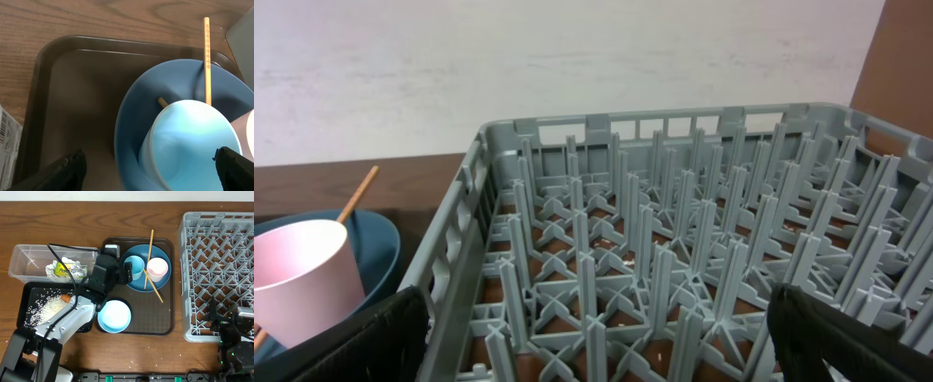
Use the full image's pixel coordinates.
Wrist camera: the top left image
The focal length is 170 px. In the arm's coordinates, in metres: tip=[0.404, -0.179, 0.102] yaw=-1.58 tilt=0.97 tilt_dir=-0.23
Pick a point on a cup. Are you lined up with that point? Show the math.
Cup: at (191, 143)
Spot straight below the gripper: (124, 167)
Error right in the image ≈ 0.073 m
Error up in the image ≈ 0.027 m
Image right, in the arm's axes = (cos(yaw), sin(yaw)) = (cos(-1.58), sin(-1.58)) = (-0.009, -1.000)
Image up, in the arm's axes = (-sin(yaw), cos(yaw)) = (1.000, -0.009)
Move = error right * image right + error up * image up = 0.073 * (-0.009, -1.000) + 0.027 * (1.000, -0.009) = (0.026, -0.073) m
New position = tip + move = (0.404, -0.179) + (0.026, -0.073) = (0.430, -0.252) m
Length of the move = sqrt(0.026^2 + (-0.073)^2) = 0.077 m
Lined up (within 0.02 m)? 0.077 >= 0.02, so no
